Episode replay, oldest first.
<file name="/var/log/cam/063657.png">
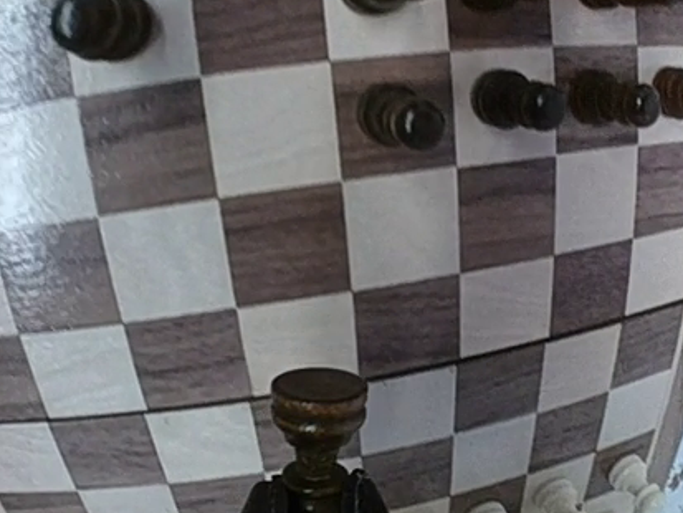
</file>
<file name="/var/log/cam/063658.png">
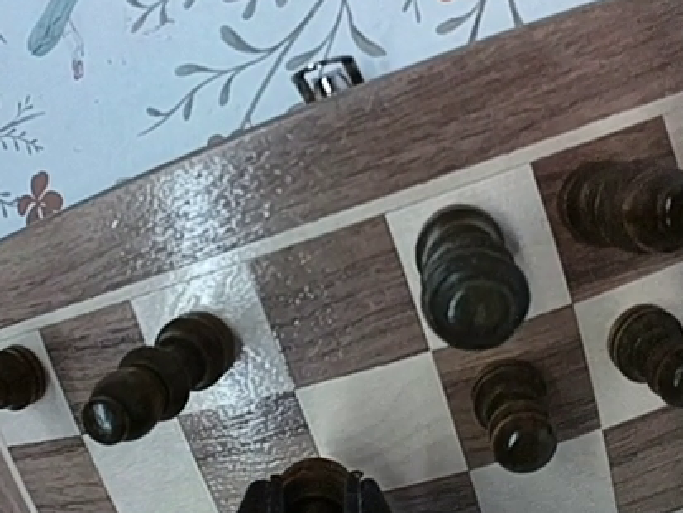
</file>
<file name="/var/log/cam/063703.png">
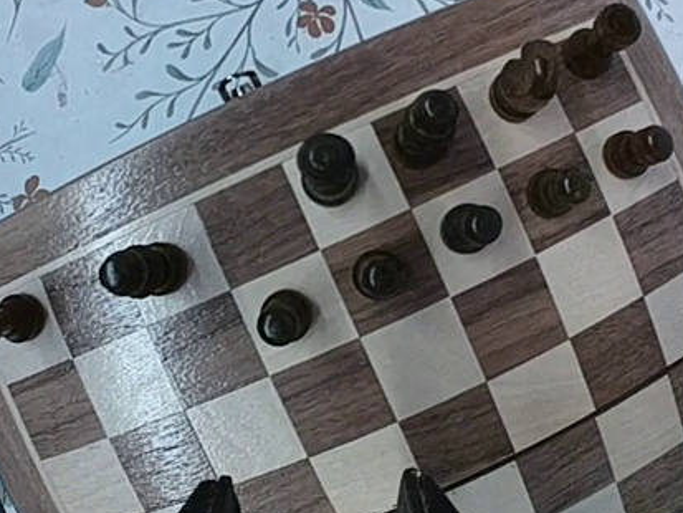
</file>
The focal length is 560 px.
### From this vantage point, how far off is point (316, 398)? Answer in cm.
~17.3 centimetres.

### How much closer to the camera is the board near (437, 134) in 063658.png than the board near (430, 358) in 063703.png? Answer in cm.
6.5 centimetres.

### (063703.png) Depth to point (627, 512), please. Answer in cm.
~17.3 centimetres.

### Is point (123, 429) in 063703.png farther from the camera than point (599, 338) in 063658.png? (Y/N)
Y.

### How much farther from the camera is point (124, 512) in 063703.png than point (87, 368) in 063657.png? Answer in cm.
3.1 centimetres.

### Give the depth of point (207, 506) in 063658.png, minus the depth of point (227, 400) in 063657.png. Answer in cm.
-2.6 centimetres.

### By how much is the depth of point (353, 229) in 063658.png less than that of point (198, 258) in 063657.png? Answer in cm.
2.5 centimetres.

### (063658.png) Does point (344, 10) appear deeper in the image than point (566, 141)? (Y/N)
Y.

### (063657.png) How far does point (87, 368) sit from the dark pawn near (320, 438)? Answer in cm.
~8.8 centimetres.

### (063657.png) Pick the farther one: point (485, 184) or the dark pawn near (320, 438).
Point (485, 184).

